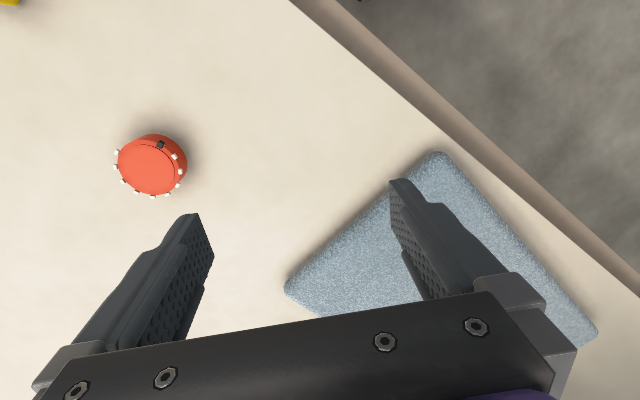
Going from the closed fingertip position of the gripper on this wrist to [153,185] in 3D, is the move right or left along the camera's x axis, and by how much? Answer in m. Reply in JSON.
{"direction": "left", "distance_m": 0.256}

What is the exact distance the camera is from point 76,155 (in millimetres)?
493

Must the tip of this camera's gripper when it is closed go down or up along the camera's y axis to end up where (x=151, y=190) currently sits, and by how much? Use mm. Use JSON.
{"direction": "up", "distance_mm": 26}

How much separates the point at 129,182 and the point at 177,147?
93 mm

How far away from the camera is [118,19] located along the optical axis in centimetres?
41.4

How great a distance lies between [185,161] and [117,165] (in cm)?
9.6

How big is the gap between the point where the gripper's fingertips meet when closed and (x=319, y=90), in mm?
370

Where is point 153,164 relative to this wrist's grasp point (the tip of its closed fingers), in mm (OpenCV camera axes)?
(-247, -65, 307)

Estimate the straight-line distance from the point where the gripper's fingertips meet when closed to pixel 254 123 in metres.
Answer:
0.376

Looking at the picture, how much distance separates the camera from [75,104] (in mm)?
458

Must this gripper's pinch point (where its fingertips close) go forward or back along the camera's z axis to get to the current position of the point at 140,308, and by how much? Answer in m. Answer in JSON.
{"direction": "back", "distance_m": 0.061}

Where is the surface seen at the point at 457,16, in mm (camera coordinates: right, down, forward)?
(551, -735, 1186)

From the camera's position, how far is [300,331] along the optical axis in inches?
2.46

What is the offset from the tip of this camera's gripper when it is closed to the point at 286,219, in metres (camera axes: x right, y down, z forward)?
(-0.054, 0.028, 0.421)

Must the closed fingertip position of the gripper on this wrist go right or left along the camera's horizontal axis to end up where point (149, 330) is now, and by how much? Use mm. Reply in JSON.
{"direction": "left", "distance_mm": 44}

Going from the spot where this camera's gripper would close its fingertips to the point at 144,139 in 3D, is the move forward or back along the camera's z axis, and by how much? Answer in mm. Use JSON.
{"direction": "forward", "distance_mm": 294}

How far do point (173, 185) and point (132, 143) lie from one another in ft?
0.274

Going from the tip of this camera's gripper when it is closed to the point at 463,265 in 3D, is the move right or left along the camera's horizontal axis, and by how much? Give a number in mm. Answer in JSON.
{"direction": "right", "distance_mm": 53}

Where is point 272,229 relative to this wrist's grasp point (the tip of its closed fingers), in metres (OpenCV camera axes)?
(-0.082, 0.048, 0.429)

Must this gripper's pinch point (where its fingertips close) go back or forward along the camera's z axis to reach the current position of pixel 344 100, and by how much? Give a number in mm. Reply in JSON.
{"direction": "forward", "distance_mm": 329}
